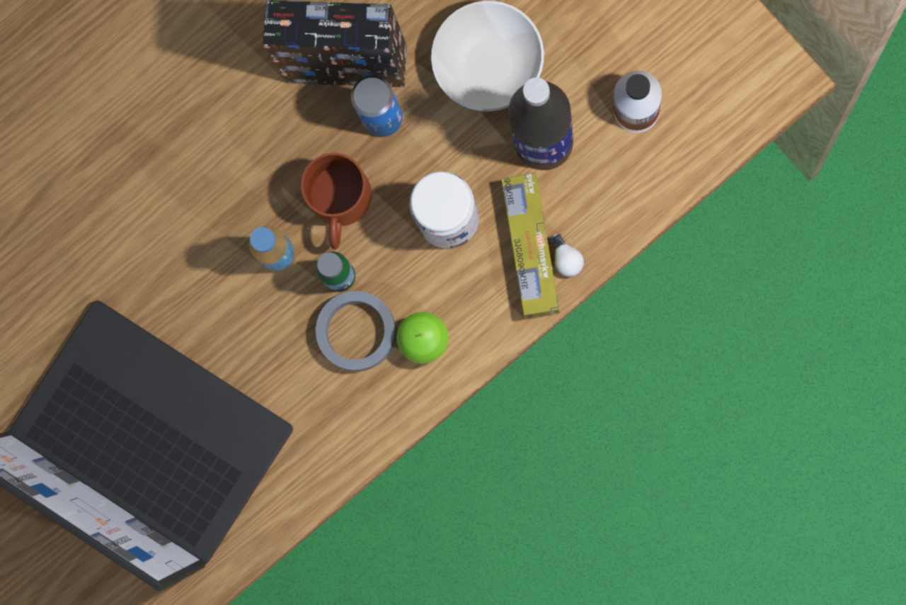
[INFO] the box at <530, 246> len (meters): 0.18
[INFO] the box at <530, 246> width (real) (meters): 0.04
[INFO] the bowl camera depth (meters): 2.81
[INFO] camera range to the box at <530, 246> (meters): 2.74
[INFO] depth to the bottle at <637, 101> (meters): 2.67
